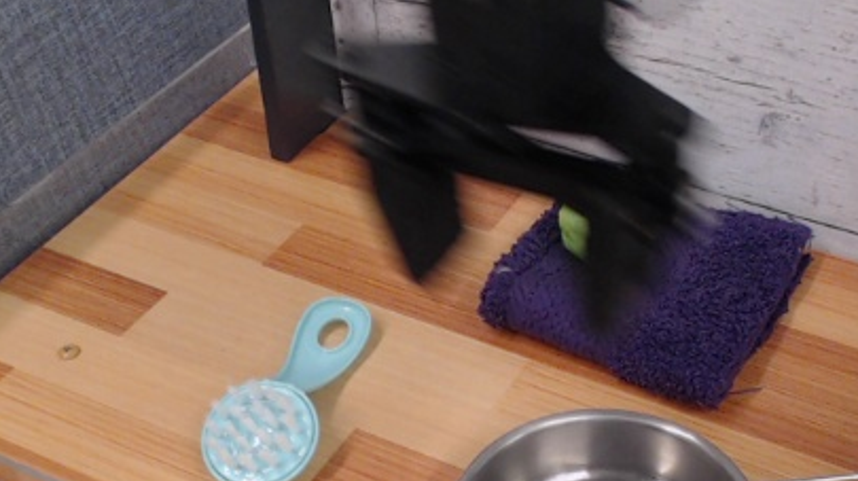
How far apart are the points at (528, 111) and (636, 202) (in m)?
0.03
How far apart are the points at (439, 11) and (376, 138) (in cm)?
4.9
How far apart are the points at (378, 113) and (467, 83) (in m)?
0.04
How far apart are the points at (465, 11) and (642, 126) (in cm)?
4.9
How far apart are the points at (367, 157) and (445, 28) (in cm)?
5.3
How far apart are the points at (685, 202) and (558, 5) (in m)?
0.06
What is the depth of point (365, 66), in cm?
33.1
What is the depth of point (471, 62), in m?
0.30
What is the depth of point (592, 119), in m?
0.31
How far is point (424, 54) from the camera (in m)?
0.33
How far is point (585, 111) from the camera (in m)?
0.31
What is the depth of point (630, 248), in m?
0.32
